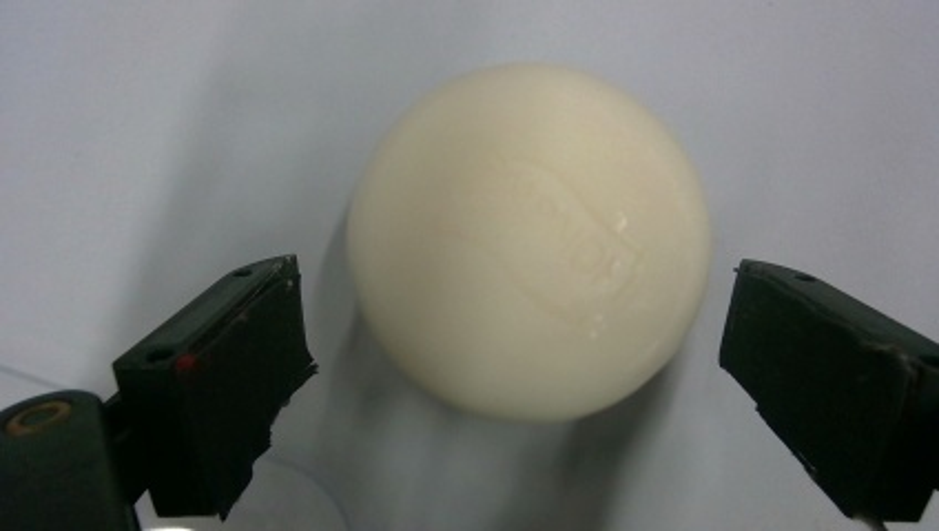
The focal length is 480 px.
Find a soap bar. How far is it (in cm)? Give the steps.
Pixel: (530, 237)
Edges: (371, 164), (690, 323)
Size in pixels = √((690 − 371)² + (323 − 164)²) = 356 px
True size ≈ 6.1 cm
Distance from the camera = focal length × true size / size in pixels = 480 × 6.1 / 356 = 8.2 cm
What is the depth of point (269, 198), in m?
0.120
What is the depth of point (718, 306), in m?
0.117
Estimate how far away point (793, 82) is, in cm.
11.9
